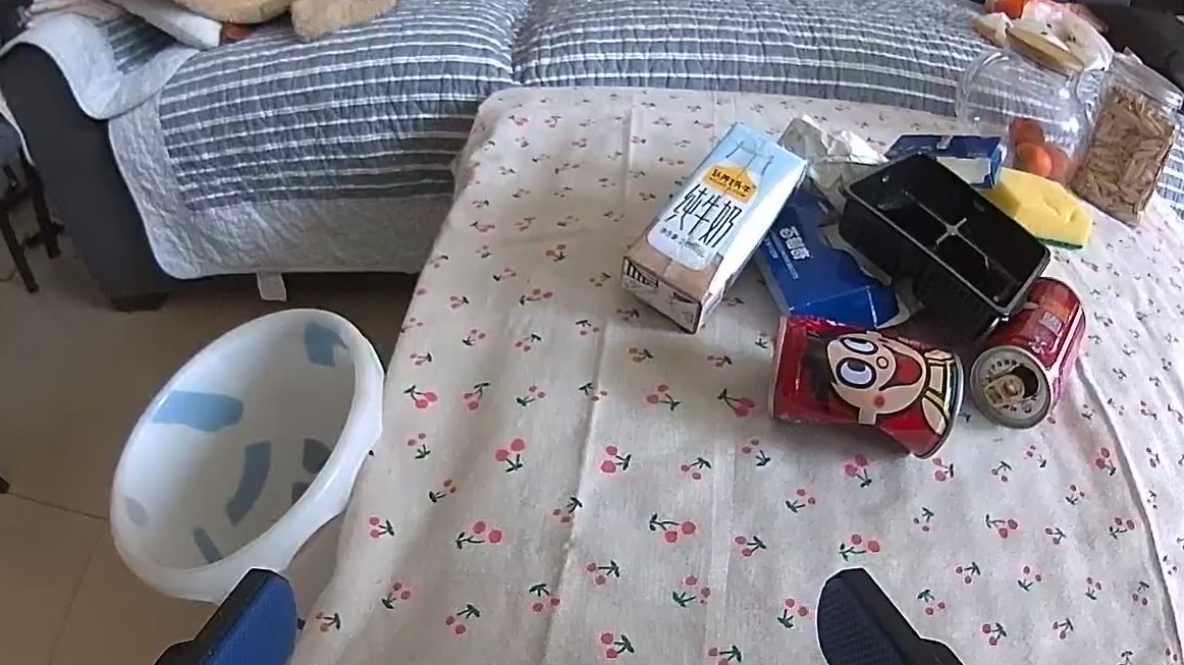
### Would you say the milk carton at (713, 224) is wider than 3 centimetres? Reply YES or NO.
YES

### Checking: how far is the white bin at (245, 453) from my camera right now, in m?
0.411

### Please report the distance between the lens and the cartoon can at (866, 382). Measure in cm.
23.8

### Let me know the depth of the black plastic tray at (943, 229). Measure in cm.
30.8

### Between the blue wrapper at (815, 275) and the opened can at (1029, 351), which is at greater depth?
blue wrapper

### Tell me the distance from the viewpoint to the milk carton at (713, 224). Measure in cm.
30.5

